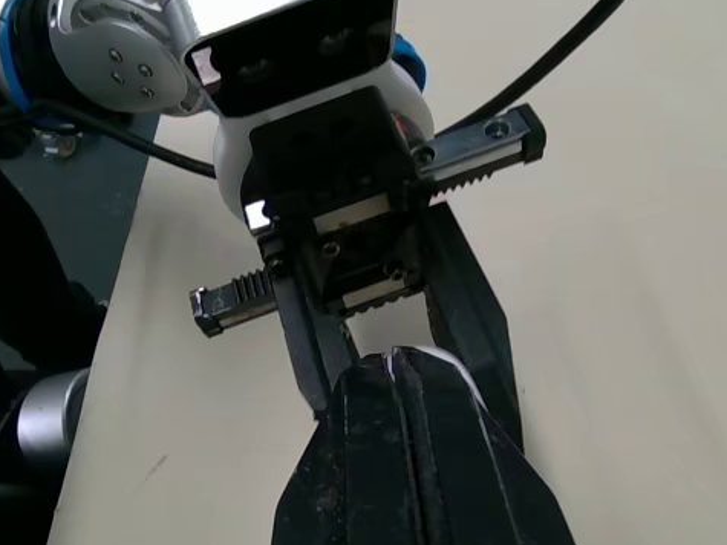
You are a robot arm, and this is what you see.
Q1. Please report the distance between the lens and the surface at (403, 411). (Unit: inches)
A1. 2.9in

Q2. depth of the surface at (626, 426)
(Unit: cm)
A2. 23.7cm

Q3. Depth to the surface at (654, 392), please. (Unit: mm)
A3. 244mm

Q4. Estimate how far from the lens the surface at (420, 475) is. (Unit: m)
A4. 0.065m

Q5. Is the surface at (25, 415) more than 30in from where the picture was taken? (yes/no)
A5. no

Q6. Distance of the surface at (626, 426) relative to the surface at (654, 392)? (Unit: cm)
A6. 2.0cm

